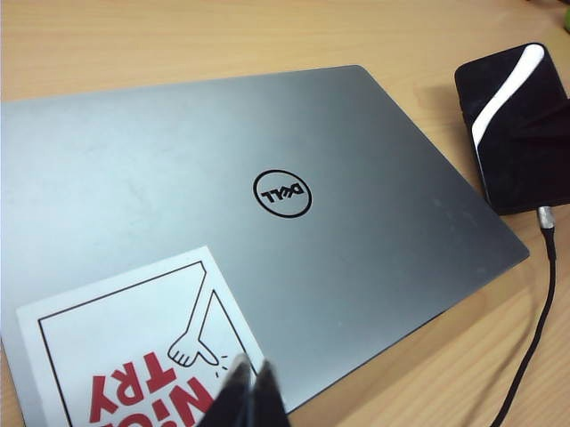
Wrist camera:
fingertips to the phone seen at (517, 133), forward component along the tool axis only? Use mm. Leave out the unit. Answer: 277
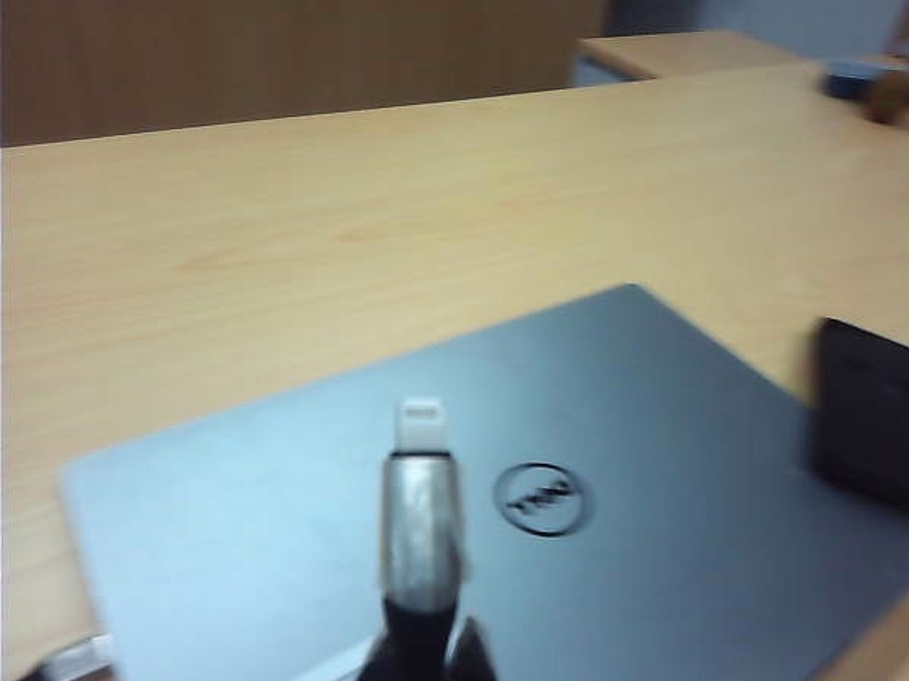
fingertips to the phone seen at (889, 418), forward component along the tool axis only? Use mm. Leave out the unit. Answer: 239
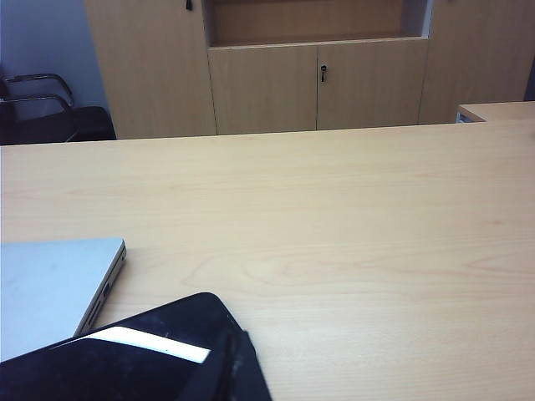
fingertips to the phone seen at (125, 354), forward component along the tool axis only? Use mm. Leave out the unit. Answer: 99
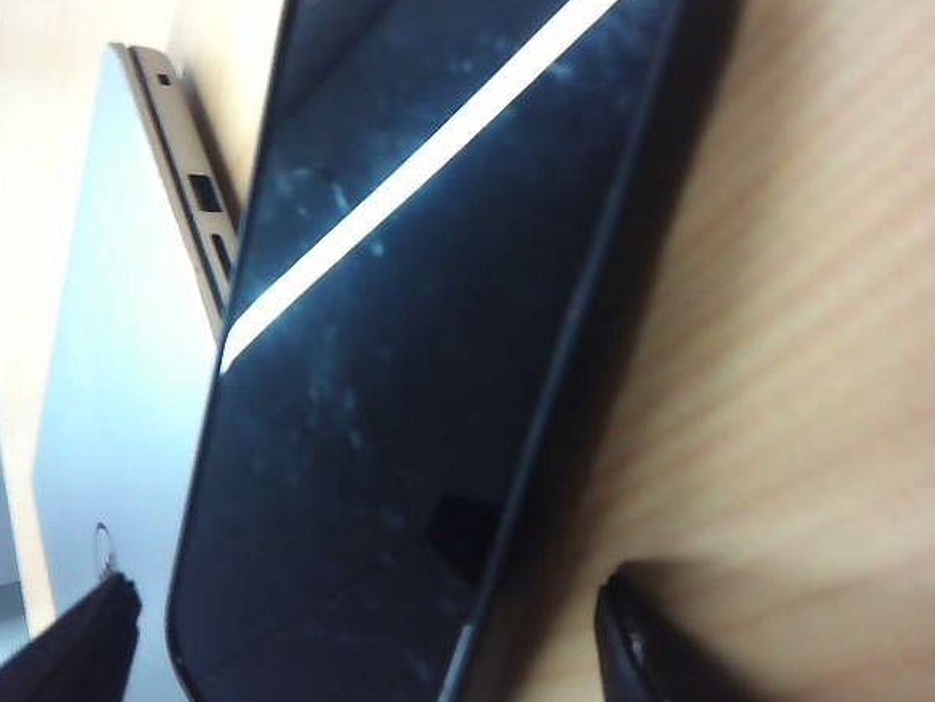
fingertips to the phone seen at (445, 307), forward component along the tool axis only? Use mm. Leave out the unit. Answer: 25
